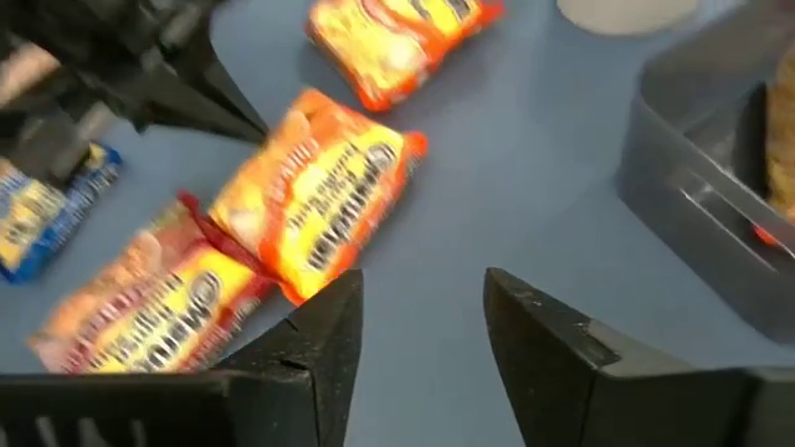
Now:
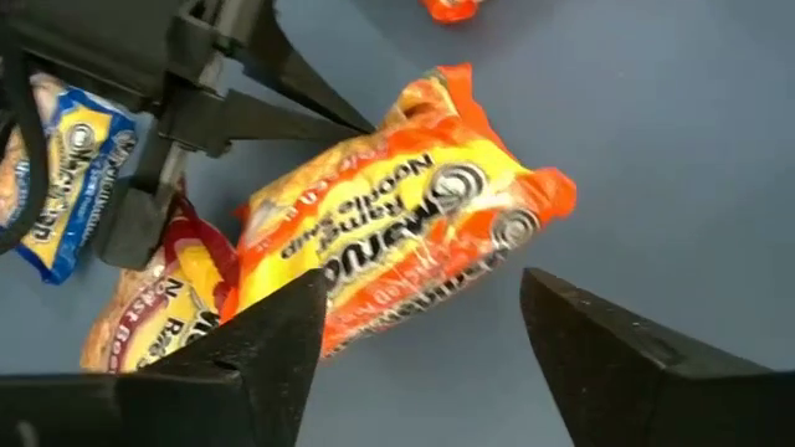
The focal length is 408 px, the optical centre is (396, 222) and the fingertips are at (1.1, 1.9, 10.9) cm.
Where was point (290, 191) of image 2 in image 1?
[254, 199]
